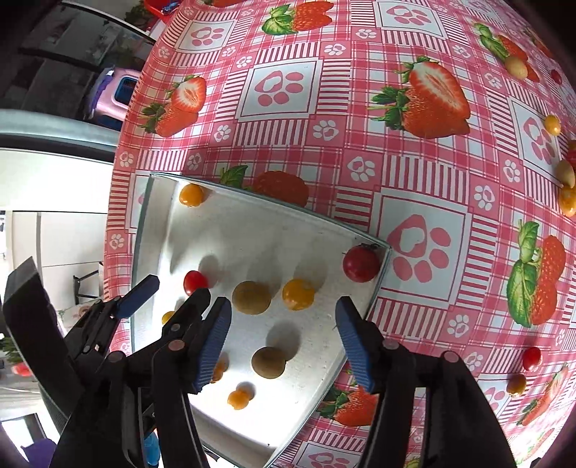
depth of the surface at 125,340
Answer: About 8.9 in.
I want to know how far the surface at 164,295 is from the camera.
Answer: The surface at 164,295 sits about 8.5 in away.
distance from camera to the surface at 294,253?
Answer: I'd say 6.2 in.
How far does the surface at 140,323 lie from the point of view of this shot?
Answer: I'd say 8.4 in.
